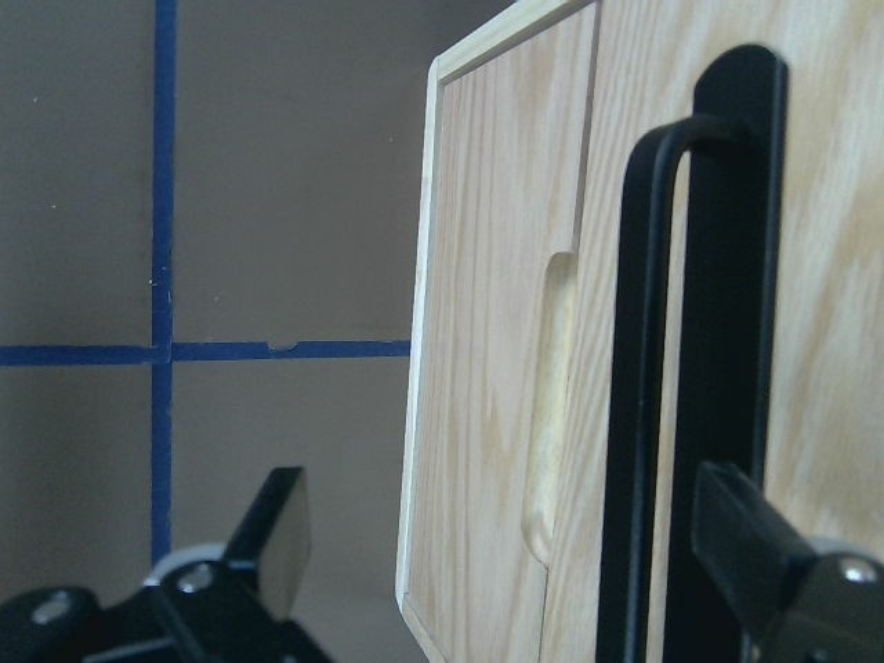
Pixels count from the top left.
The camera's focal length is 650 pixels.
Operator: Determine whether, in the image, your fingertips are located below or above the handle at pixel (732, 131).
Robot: Below
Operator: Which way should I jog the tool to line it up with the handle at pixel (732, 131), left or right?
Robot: Right
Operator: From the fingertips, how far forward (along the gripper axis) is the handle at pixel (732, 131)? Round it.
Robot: 1 in
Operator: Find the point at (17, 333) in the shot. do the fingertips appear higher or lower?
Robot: Lower
